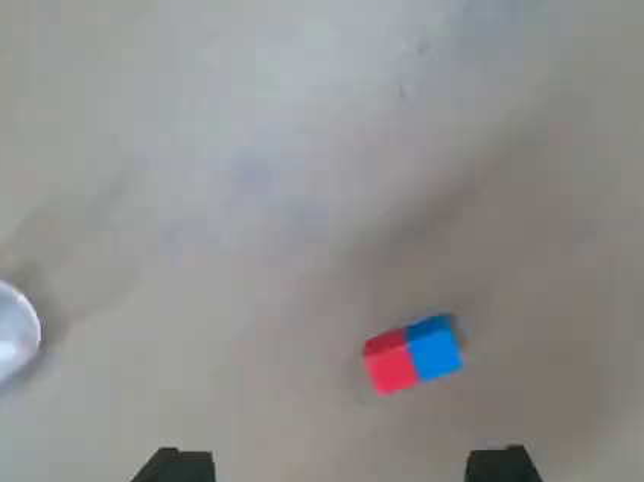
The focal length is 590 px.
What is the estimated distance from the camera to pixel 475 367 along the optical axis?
0.481 meters

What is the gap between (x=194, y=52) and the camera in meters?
0.444

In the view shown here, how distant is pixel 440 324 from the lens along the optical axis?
0.453 metres

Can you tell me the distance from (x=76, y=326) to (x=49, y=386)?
0.204 feet

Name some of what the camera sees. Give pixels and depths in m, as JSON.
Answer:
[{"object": "red magnetic block", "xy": [390, 362], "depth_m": 0.447}, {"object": "blue magnetic block", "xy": [434, 345], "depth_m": 0.441}]

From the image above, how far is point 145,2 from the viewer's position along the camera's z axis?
0.440 meters

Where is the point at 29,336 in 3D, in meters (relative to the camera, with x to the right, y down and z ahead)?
(-0.228, 0.076, 0.482)

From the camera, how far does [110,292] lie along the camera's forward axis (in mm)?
489

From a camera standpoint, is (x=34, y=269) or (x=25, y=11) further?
(x=34, y=269)

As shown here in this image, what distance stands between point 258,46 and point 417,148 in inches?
5.43

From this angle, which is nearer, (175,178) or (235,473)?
(175,178)

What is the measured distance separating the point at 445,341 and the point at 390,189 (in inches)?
4.89

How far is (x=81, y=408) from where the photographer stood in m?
0.513

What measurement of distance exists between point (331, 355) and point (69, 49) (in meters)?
0.302

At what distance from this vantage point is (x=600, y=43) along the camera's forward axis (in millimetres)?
422

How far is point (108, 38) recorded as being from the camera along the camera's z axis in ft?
1.466

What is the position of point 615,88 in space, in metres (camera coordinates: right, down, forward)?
(0.221, -0.115, 0.427)
